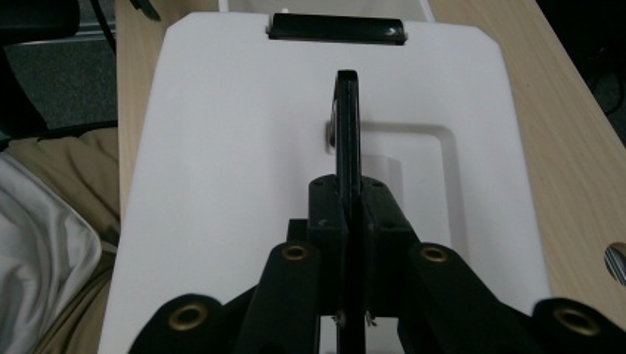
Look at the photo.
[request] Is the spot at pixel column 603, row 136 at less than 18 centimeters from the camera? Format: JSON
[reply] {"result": false}
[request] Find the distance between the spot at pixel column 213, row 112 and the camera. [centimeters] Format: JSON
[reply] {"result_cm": 13.8}
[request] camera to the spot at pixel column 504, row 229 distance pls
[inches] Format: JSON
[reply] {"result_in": 4.7}
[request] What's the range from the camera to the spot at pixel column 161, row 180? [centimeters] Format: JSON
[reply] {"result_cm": 12.2}
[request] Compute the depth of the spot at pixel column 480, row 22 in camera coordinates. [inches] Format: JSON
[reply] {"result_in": 18.5}
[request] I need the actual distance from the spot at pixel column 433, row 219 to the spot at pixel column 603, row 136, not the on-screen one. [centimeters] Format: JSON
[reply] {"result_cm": 44.0}
